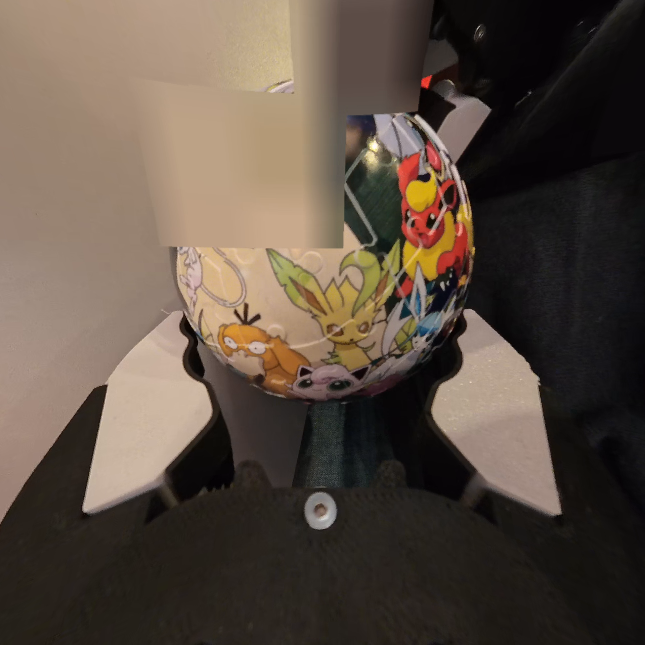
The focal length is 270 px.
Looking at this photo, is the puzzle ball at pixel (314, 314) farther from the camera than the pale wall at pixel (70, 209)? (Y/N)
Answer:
N
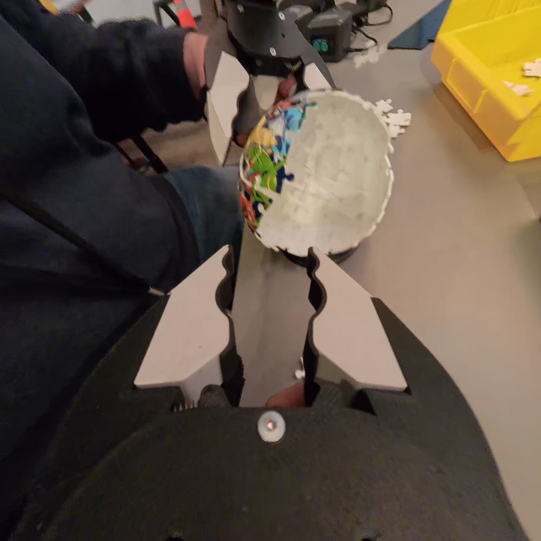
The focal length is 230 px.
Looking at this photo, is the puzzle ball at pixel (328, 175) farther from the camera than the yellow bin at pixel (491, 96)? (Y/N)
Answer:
N
